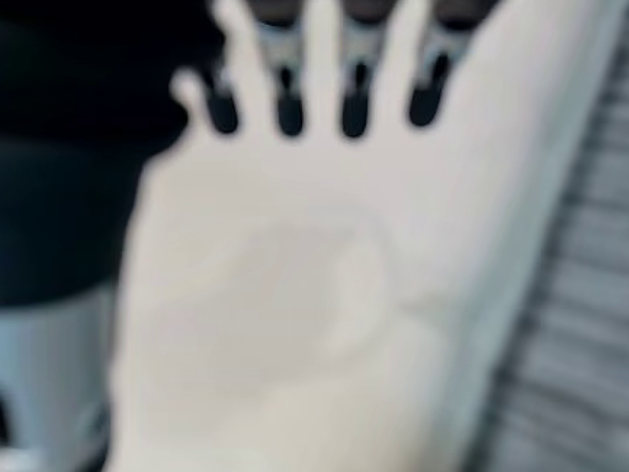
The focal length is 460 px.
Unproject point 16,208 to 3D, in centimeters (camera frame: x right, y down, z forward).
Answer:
(-5.6, -0.5, 8.9)

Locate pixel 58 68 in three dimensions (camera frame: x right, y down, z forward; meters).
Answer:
(-0.040, -0.026, 0.073)

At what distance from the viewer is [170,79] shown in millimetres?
77

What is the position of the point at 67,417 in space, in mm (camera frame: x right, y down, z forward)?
(-69, 51, 135)

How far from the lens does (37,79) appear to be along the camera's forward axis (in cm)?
7.4

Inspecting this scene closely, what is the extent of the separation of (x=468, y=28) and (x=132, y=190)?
8.3 centimetres

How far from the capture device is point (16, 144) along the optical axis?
7.8 centimetres

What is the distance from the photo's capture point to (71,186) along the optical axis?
0.290 feet

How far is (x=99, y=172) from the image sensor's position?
0.089m

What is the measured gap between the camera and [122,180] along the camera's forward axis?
0.093m

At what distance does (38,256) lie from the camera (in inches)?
3.88

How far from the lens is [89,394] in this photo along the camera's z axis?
0.446 ft

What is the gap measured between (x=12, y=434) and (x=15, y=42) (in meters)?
0.114

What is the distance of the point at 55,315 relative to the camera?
111mm
